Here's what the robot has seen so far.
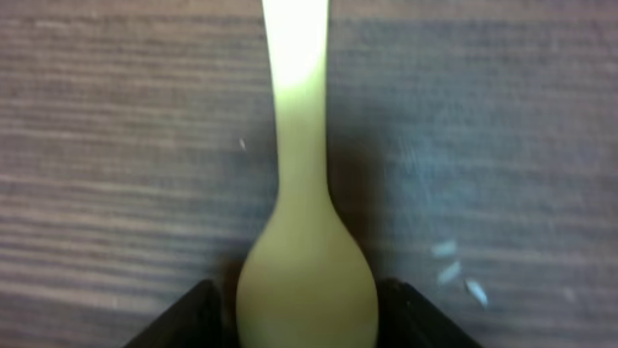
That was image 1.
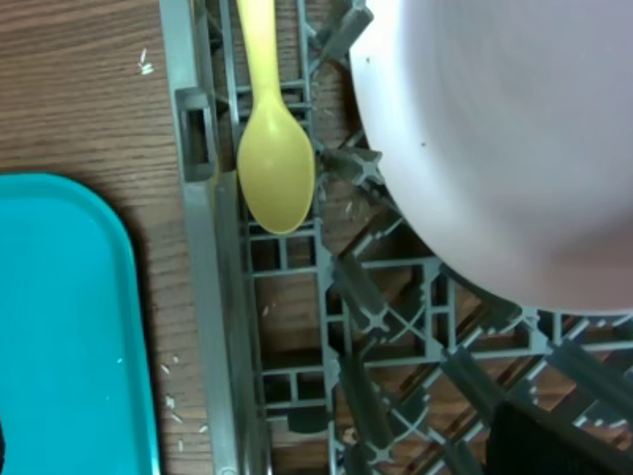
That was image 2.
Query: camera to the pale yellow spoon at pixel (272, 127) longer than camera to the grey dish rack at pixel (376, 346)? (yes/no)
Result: No
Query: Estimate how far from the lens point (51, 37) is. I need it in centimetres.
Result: 24.0 centimeters
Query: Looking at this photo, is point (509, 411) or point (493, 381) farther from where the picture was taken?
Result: Point (493, 381)
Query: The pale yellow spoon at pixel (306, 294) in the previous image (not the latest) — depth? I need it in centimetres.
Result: 8.7 centimeters
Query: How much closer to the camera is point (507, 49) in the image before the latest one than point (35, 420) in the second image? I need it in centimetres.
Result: 17.2 centimeters
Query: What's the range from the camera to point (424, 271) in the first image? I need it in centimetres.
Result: 10.2 centimeters
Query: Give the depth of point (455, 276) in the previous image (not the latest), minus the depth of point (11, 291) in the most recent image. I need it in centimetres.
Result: -16.0 centimeters
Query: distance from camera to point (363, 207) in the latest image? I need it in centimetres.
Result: 25.7 centimeters
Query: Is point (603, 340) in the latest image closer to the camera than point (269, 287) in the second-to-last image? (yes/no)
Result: No
